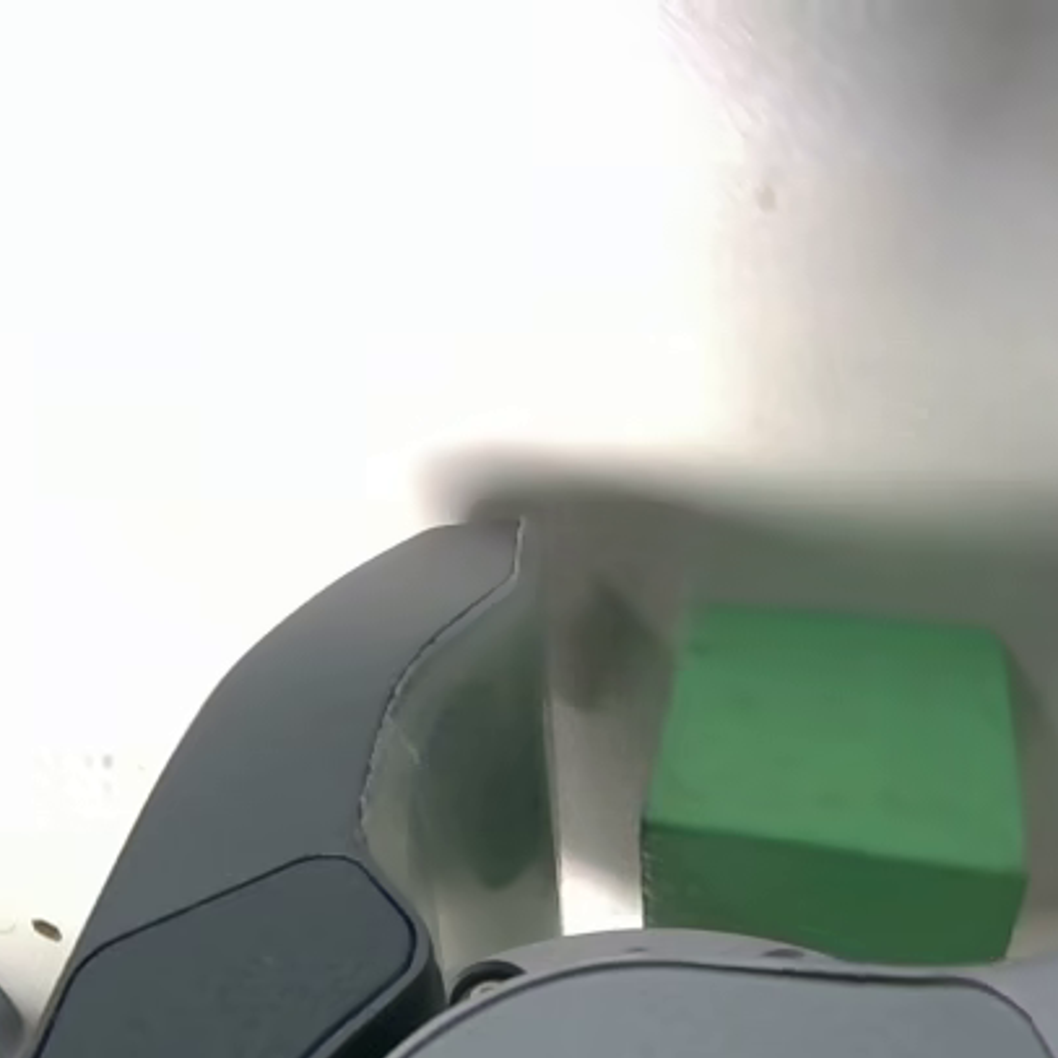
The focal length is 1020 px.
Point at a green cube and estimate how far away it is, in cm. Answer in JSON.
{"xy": [835, 807], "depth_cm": 10.9}
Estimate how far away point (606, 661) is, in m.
0.151
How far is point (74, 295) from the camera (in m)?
0.138
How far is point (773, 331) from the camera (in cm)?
11.4
